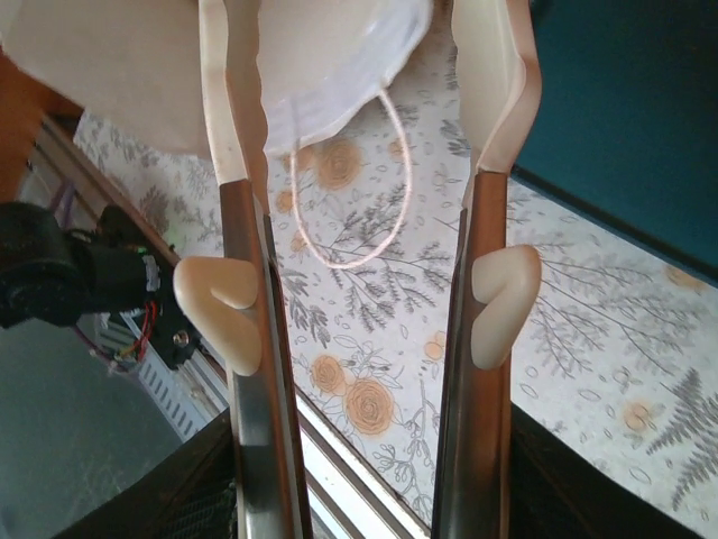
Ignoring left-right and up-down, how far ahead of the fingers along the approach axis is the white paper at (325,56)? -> It's 0.272 m.
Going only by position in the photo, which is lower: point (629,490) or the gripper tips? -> Point (629,490) is lower in the photo.
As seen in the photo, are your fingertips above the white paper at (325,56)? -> No.
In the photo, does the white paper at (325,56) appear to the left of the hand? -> Yes.
